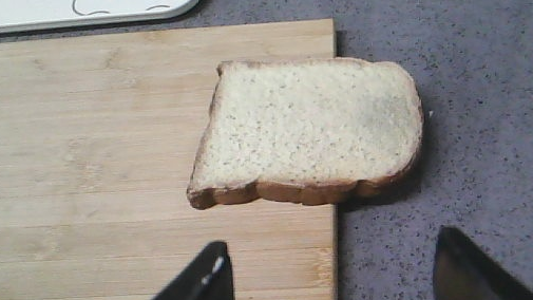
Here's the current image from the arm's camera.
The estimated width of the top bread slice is 13.6 cm.
